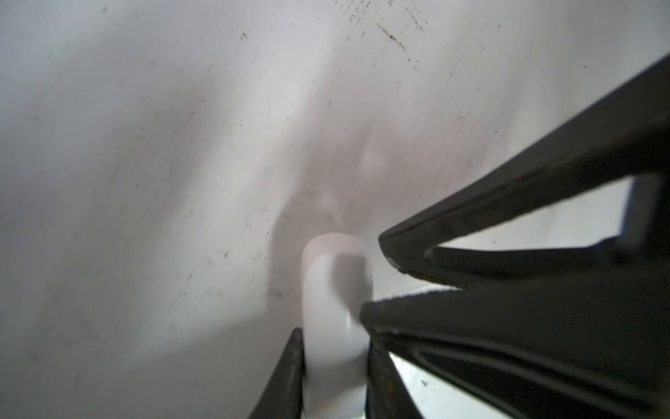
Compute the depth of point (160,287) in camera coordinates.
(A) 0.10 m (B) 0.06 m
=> A
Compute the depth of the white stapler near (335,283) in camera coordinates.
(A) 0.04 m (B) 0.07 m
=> B
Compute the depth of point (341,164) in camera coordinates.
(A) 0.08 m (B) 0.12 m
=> B
